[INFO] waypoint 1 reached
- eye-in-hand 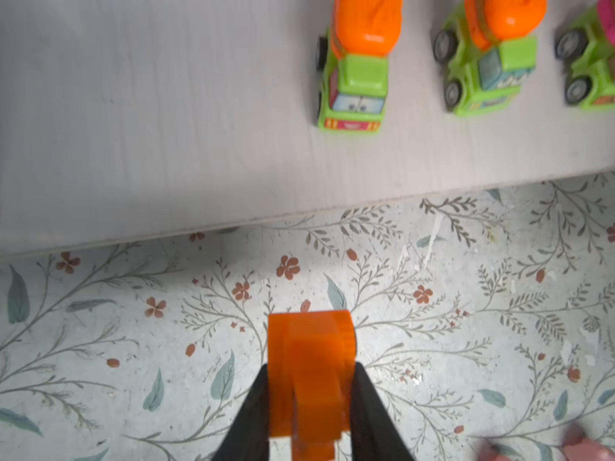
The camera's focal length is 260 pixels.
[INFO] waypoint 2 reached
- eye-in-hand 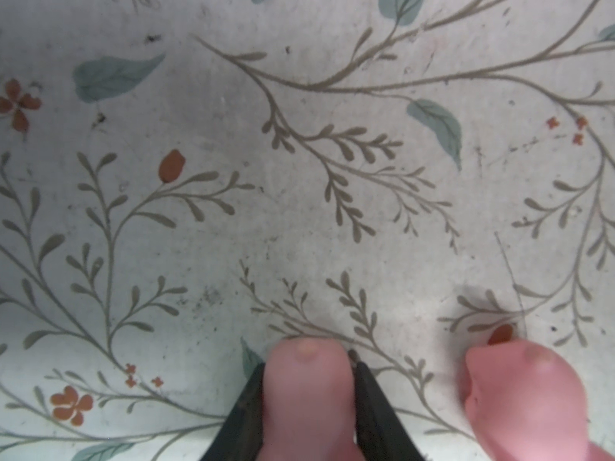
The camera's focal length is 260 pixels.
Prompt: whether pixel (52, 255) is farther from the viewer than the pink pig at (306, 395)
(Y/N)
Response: Y

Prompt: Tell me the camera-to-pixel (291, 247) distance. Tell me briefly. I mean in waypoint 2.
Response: Pixel (291, 247) is at a depth of 3.7 inches.

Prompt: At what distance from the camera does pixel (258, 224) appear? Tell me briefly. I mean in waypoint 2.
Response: The range from the camera to pixel (258, 224) is 3.6 inches.

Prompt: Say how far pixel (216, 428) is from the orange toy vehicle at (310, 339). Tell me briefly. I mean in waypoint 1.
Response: The Euclidean distance from pixel (216, 428) to the orange toy vehicle at (310, 339) measures 6.0 inches.

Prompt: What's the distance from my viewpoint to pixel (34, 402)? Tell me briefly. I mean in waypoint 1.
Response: The range from the camera to pixel (34, 402) is 6.6 inches.

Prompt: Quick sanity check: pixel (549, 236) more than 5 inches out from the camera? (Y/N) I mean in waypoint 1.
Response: Y

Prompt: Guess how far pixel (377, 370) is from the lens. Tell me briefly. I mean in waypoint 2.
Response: The camera is separated from pixel (377, 370) by 3.9 inches.

